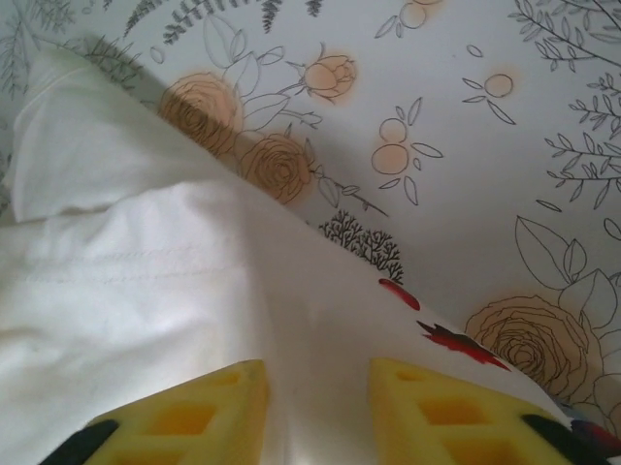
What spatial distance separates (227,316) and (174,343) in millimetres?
20

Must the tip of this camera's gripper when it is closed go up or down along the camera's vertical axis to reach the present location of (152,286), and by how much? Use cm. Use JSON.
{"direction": "up", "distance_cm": 2.0}

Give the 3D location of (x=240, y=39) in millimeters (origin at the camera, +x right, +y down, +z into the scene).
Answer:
(-29, -77, 150)

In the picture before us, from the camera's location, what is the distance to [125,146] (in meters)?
0.12

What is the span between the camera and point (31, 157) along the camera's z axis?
0.454 ft

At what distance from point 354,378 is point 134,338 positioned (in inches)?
2.60

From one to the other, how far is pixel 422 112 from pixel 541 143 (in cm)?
3.9

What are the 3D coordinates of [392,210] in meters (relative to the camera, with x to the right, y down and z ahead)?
(0.027, -0.007, 0.131)

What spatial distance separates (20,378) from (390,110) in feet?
0.52

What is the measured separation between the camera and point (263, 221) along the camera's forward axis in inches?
4.53

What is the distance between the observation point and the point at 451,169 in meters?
0.13

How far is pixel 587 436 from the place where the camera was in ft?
0.30

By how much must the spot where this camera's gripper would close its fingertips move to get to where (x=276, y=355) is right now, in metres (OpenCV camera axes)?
(-0.011, -0.004, 0.005)

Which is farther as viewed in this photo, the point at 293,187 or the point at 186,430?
the point at 293,187

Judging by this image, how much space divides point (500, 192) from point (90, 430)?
0.404ft

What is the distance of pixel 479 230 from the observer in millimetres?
123

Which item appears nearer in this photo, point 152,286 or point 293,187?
point 152,286

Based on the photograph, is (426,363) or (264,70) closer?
(426,363)

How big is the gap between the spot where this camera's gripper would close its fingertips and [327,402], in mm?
11

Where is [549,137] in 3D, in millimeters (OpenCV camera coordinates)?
(75, -30, 119)

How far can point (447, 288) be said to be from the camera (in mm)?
125

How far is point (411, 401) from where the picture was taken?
6.9 centimetres

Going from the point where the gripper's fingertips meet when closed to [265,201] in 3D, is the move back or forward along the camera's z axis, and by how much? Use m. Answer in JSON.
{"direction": "forward", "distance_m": 0.030}

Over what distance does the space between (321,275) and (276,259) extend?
0.01 m

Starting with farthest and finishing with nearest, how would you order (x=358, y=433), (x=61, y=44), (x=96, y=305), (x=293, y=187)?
(x=61, y=44)
(x=293, y=187)
(x=96, y=305)
(x=358, y=433)

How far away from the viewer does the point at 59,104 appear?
0.451 feet

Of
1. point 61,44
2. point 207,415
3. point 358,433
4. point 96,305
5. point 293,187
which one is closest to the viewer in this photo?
point 207,415
